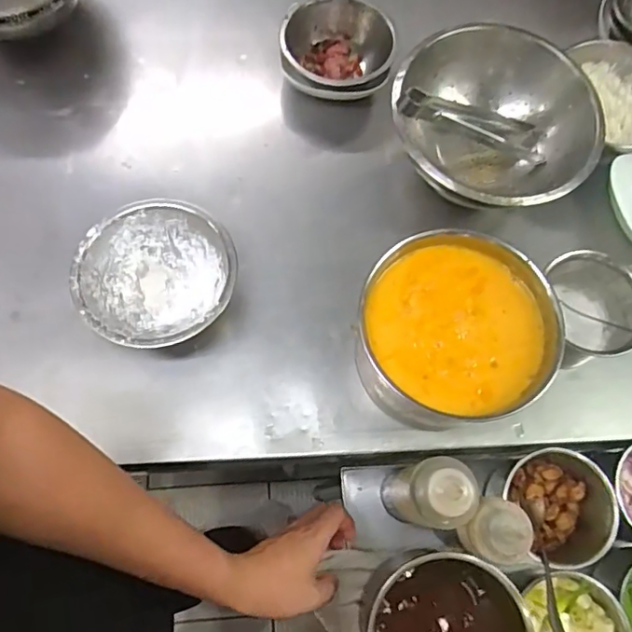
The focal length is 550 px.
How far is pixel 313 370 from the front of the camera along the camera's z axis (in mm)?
625

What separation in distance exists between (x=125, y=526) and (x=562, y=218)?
637 millimetres

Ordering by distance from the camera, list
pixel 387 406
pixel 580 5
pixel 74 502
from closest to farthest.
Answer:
pixel 74 502, pixel 387 406, pixel 580 5

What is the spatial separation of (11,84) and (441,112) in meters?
0.586

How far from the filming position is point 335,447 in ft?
1.990

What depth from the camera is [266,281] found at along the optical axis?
2.184ft

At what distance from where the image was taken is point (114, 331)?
1.886 feet

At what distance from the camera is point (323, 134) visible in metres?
0.737

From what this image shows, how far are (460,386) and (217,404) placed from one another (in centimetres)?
26.4

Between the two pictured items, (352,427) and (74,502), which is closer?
(74,502)

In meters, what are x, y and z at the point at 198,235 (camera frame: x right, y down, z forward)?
(-0.138, -0.095, 0.640)

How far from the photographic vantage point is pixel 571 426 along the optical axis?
62.3 cm

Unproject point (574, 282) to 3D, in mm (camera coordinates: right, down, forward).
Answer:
(306, -39, 644)

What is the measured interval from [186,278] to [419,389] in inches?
12.04

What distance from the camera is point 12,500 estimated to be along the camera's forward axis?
361 millimetres

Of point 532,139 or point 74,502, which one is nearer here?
point 74,502

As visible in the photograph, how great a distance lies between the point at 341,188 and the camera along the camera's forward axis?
70.7 centimetres

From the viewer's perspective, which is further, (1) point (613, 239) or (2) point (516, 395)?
(1) point (613, 239)

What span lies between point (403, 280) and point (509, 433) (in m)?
0.218

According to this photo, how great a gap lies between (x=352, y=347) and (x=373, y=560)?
24.1cm

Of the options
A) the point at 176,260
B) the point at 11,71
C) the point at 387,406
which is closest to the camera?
the point at 387,406

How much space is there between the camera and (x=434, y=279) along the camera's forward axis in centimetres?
56.6

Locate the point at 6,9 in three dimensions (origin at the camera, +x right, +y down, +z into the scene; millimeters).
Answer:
(-386, -382, 681)
